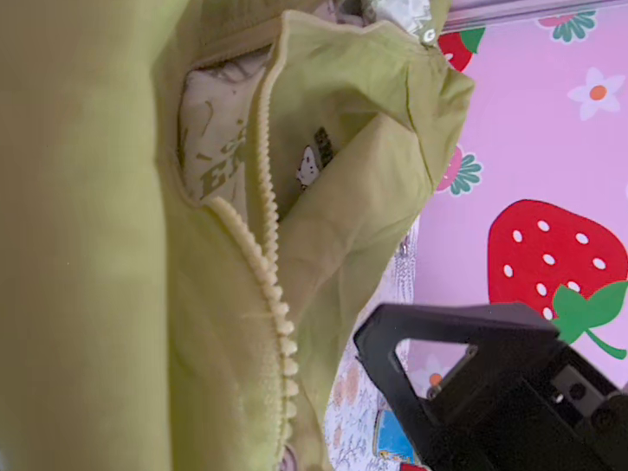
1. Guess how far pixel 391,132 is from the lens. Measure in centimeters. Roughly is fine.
43 cm
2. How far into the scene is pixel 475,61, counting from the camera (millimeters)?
894 mm
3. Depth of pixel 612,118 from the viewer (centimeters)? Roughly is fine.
81 cm
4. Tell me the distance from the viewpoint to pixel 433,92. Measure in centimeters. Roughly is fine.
50 cm
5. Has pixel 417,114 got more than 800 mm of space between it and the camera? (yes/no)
no
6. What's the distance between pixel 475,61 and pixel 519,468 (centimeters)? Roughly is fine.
77 cm
